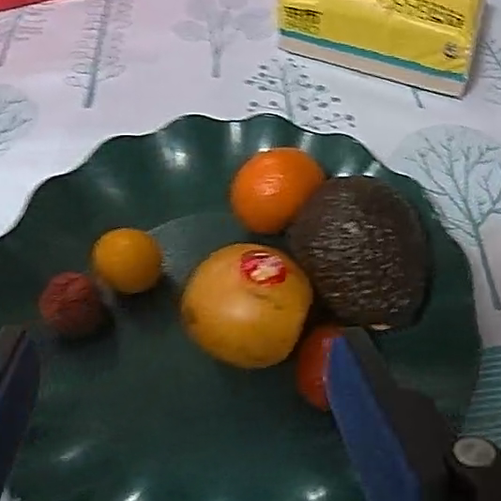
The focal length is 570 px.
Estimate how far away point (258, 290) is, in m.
0.215
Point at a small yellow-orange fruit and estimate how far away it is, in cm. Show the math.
Location: (127, 261)
Endpoints: (91, 262), (162, 262)
Size in the image = 162 - 91 = 71 px
Actual size ≈ 3.4 cm
Distance = focal length × actual size / size in the image = 570 × 3.4 / 71 = 27.3 cm
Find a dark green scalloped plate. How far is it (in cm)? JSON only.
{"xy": [181, 481], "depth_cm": 21.9}
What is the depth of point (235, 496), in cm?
21.0
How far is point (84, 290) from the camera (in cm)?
26.0
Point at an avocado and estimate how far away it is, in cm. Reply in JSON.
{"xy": [359, 261], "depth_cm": 22.5}
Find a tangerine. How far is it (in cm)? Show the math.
Location: (275, 188)
Endpoints: (242, 223), (302, 149)
Size in the image = √((302 - 242)² + (223 - 149)²) = 95 px
Actual size ≈ 4.7 cm
Distance = focal length × actual size / size in the image = 570 × 4.7 / 95 = 28.2 cm
